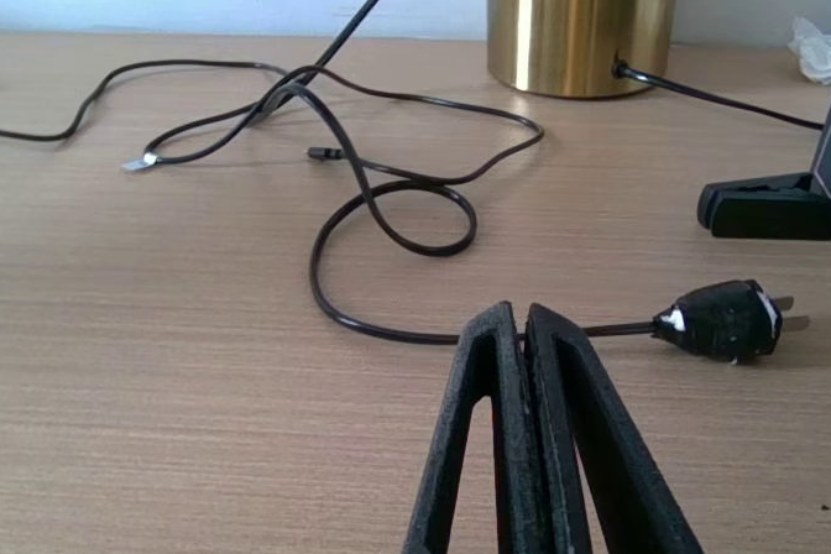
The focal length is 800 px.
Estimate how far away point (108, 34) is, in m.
0.591
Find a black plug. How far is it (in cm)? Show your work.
Position in the image: (722, 322)
Edge pixels: (719, 285), (738, 361)
Size in pixels = sqrt((738 - 719)^2 + (361 - 285)^2) = 78 px
Actual size ≈ 3.0 cm
Depth = focal length * actual size / size in pixels = 800 * 3.0 / 78 = 30.8 cm
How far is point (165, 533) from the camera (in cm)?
23.8
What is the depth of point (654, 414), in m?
0.281
